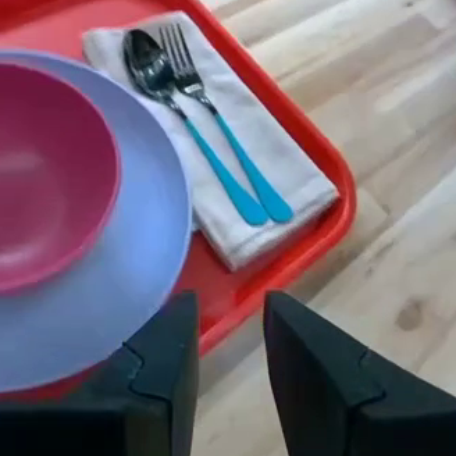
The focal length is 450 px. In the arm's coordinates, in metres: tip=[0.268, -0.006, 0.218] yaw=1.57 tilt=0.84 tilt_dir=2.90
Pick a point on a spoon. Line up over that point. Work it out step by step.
Spoon: at (152, 67)
Where the gripper would land: (126, 405)
Error right in the image ≈ -0.001 m
Error up in the image ≈ 0.276 m
Image right, in the arm's axes = (cos(yaw), sin(yaw)) = (cos(1.57), sin(1.57)) = (0.001, 1.000)
Image up, in the arm's axes = (-sin(yaw), cos(yaw)) = (-1.000, 0.001)
Move = error right * image right + error up * image up = -0.001 * (0.001, 1.000) + 0.276 * (-1.000, 0.001) = (-0.276, -0.001) m
Target = tip + move = (0.268, -0.006) + (-0.276, -0.001) = (-0.008, -0.007) m
Length of the move = sqrt((-0.276)^2 + (-0.001)^2) = 0.276 m
Lined up already (within 0.02 m)? 0.276 >= 0.02, so no
